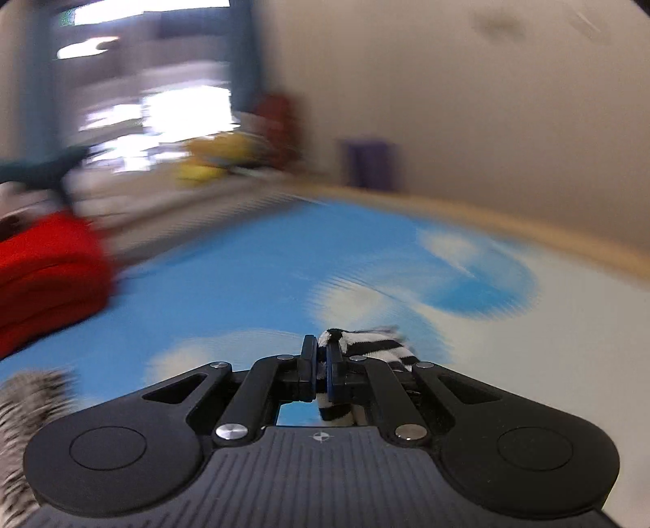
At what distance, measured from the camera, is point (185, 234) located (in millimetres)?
1041

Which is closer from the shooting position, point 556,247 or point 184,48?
point 556,247

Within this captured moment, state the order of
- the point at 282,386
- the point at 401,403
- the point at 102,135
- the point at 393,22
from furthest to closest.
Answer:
1. the point at 102,135
2. the point at 393,22
3. the point at 282,386
4. the point at 401,403

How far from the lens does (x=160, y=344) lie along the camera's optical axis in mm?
456

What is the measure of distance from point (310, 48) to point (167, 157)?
1140 mm

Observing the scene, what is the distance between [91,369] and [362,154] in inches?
47.21

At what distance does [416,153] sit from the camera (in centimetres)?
116.4

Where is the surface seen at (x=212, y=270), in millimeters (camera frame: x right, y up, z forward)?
(-272, 7, 717)

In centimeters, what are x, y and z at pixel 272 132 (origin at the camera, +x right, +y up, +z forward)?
(-23.4, 65.5, 129.8)

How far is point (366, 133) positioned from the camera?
131.4cm

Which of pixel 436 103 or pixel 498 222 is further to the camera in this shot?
pixel 436 103

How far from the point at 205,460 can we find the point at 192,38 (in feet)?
8.020

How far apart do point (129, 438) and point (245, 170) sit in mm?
1376

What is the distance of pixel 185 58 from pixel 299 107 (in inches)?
44.67

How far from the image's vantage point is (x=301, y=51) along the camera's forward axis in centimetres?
127.8

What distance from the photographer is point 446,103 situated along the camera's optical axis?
37.78 inches

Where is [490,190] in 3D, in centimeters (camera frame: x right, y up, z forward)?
(61.3, 30.2, 96.3)

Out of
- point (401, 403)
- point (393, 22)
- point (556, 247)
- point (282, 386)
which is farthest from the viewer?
point (393, 22)

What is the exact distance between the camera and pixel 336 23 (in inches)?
44.37

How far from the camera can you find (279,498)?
4.0 centimetres

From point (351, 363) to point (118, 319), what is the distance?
0.643 metres

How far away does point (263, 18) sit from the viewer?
133.9cm

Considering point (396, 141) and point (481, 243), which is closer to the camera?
point (481, 243)
